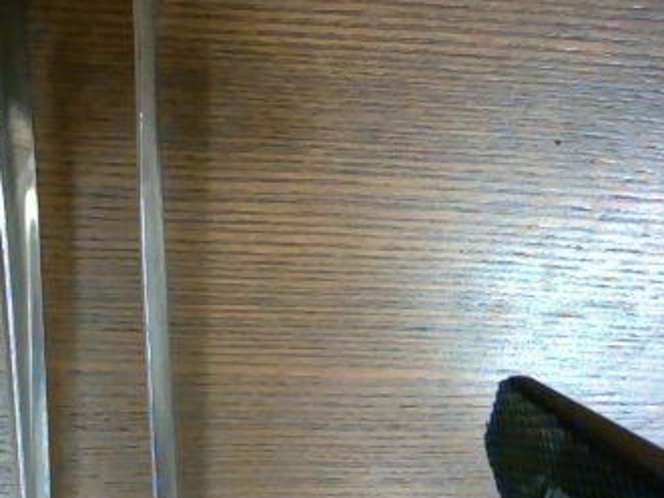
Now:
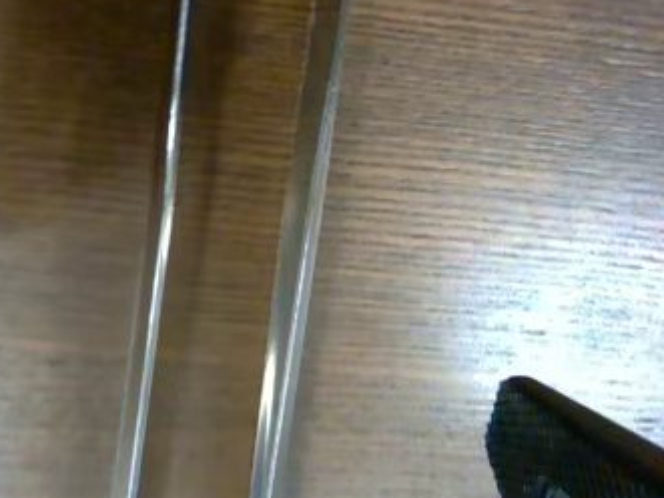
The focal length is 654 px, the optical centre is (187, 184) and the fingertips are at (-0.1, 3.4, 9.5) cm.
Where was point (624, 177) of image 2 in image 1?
[483, 178]
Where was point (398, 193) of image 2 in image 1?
[261, 205]
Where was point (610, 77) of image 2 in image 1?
[454, 83]
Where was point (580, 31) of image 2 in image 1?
[417, 41]
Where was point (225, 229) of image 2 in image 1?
[95, 246]
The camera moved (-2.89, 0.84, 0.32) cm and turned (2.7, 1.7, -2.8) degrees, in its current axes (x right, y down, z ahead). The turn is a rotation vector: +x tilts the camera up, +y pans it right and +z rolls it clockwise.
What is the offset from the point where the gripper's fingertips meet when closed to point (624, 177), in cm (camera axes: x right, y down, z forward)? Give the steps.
Same point in image 1: (483, 178)
Lens distortion: small
Corrected for the turn = (483, 178) rotated by (-2.7, -1.7, 2.8) degrees = (459, 223)
Disparity in x = 459 − 624 = -165 px
Pixels from centre = 459 − 187 = 272 px
Depth = (focal length × move right − pixels from centre × move ahead) ÷ disparity = (654 × (-2.89) − 272 × 0.32) ÷ (-165) = (-1890.06 − 87.04) ÷ (-165) = -1977.1 ÷ (-165) = 12.0 cm
Right of the camera = (x − centre x) × depth ÷ focal length = (624 − 187) × 12.0 ÷ 654 = 8.0 cm
Down from the camera = (y − centre y) × depth ÷ focal length = (177 − 184) × 12.0 ÷ 654 = -0.1 cm
From the fingertips = (right, down, depth) − fingertips = (8.0, -0.1, 12.0) − (-0.1, 3.4, 9.5) = (8.1, -3.5, 2.5) cm
Is that point where the fingertips would close? no
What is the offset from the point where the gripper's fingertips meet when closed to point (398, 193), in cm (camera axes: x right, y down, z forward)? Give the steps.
Same point in image 1: (261, 205)
Lens distortion: small
Corrected for the turn = (261, 205) rotated by (-2.7, -1.7, 2.8) degrees = (240, 239)
Disparity in x = 240 − 398 = -158 px
Pixels from centre = 240 − 187 = 53 px
Depth = (focal length × move right − pixels from centre × move ahead) ÷ disparity = (654 × (-2.89) − 53 × 0.32) ÷ (-158) = (-1890.06 − 16.96) ÷ (-158) = -1907.02 ÷ (-158) = 12.1 cm
Right of the camera = (x − centre x) × depth ÷ focal length = (398 − 187) × 12.1 ÷ 654 = 3.9 cm
Down from the camera = (y − centre y) × depth ÷ focal length = (193 − 184) × 12.1 ÷ 654 = 0.2 cm
From the fingertips = (right, down, depth) − fingertips = (3.9, 0.2, 12.1) − (-0.1, 3.4, 9.5) = (4.0, -3.2, 2.6) cm
Is that point where the fingertips would close? no
